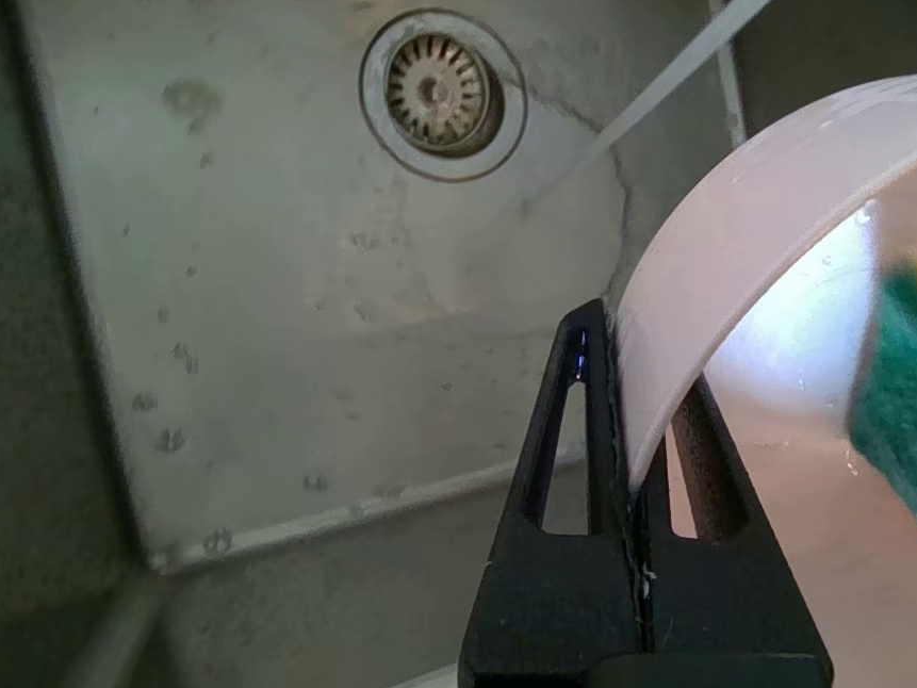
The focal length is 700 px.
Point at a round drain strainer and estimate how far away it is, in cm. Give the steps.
Pixel: (443, 99)
Edge pixels: (443, 11), (443, 179)
Apparent size = 179 - 11 = 168 px
Actual size: about 11.8 cm
Distance from the camera = focal length * actual size / apparent size = 700 * 11.8 / 168 = 49.2 cm
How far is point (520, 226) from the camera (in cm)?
51.0
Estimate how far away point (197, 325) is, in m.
0.425
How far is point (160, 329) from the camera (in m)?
0.417
